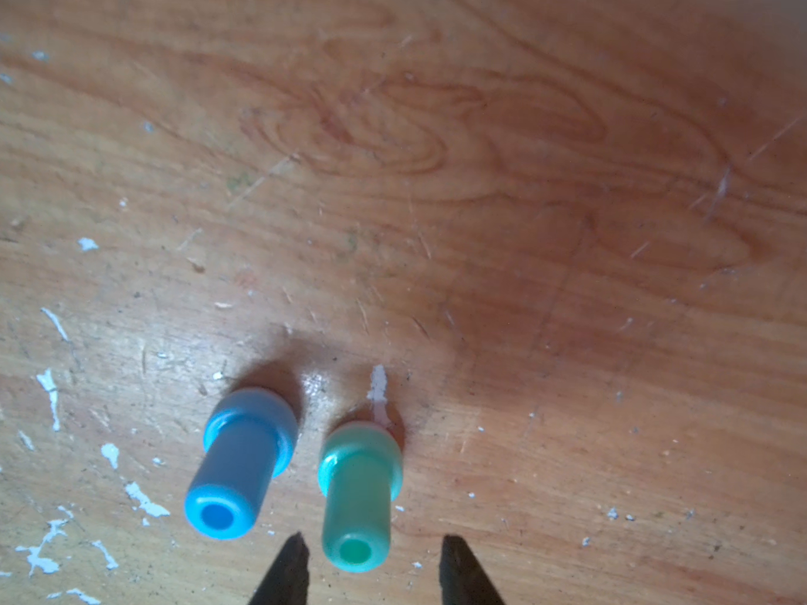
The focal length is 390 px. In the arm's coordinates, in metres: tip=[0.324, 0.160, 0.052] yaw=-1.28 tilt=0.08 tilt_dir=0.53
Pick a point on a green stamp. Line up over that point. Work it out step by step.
Green stamp: pixel (359, 499)
Spot straight below the gripper: (378, 549)
Error right in the picture: about -0.006 m
Error up in the picture: about 0.009 m
Picture right, in the arm's axes = (cos(yaw), sin(yaw)) = (cos(-1.28), sin(-1.28)) = (0.287, -0.958)
Picture up, in the arm's axes = (-sin(yaw), cos(yaw)) = (0.958, 0.287)
Move = error right * picture right + error up * picture up = -0.006 * (0.287, -0.958) + 0.009 * (0.958, 0.287) = (0.007, 0.008) m
Target = tip + move = (0.324, 0.160) + (0.007, 0.008) = (0.331, 0.168) m
Distance to move = sqrt(0.007^2 + 0.008^2) = 0.011 m
Lined up before moving (within 0.02 m)? 0.011 < 0.02, so yes
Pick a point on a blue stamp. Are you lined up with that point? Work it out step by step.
Blue stamp: pixel (244, 469)
Spot straight below the gripper: (378, 549)
Error right in the picture: about -0.033 m
Error up in the picture: about 0.019 m
Picture right, in the arm's axes = (cos(yaw), sin(yaw)) = (cos(-1.28), sin(-1.28)) = (0.287, -0.958)
Picture up, in the arm's axes = (-sin(yaw), cos(yaw)) = (0.958, 0.287)
Move = error right * picture right + error up * picture up = -0.033 * (0.287, -0.958) + 0.019 * (0.958, 0.287) = (0.009, 0.037) m
Target = tip + move = (0.324, 0.160) + (0.009, 0.037) = (0.333, 0.197) m
Distance to move = sqrt(0.009^2 + 0.037^2) = 0.038 m
Lined up (within 0.02 m)? 0.038 >= 0.02, so no
